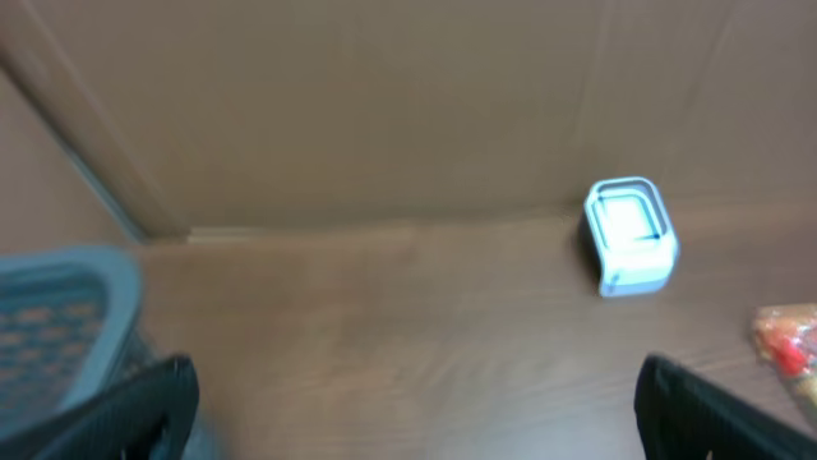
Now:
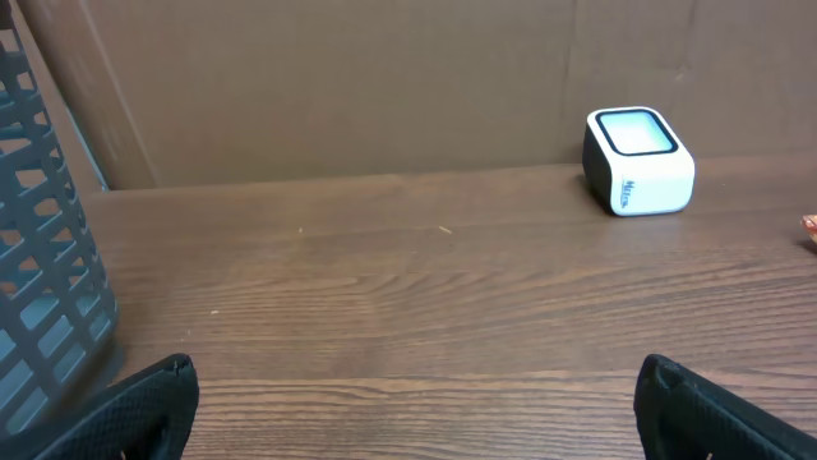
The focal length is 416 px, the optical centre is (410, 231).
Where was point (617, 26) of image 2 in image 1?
[621, 105]
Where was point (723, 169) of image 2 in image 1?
[700, 223]
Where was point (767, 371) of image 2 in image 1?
out of view
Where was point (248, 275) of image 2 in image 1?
[305, 366]
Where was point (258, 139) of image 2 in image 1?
[276, 190]
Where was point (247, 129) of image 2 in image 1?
[264, 183]
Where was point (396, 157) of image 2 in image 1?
[408, 204]
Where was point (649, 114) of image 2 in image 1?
[643, 191]
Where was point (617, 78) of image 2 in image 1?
[616, 145]
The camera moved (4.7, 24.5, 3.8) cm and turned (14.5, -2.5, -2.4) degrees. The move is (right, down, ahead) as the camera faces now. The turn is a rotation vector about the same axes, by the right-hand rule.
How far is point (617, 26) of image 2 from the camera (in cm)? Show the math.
Match in image 1: (621, 105)
Lens distortion: small
Without the rotation = (621, 105) rotated by (-14.5, 2.5, 2.4) degrees = (638, 221)
Disparity in y = 221 - 26 = 195 px
Pixels from centre = 221 - 231 = -10 px
Depth = (focal length · move down - pixels from centre · move ahead) / disparity = (416 · 24.5 - (-10) · 3.8) / 195 = (10192 - (-38)) / 195 = 10230 / 195 = 52.5 cm
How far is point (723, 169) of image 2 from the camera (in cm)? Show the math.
Match in image 1: (700, 223)
Lens distortion: small
Without the rotation = (700, 223) rotated by (-14.5, 2.5, 2.4) degrees = (736, 345)
Disparity in y = 345 - 169 = 176 px
Pixels from centre = 345 - 231 = 114 px
Depth = (focal length · move down - pixels from centre · move ahead) / disparity = (416 · 24.5 - 114 · 3.8) / 176 = (10192 - 433.2) / 176 = 9758.8 / 176 = 55.4 cm
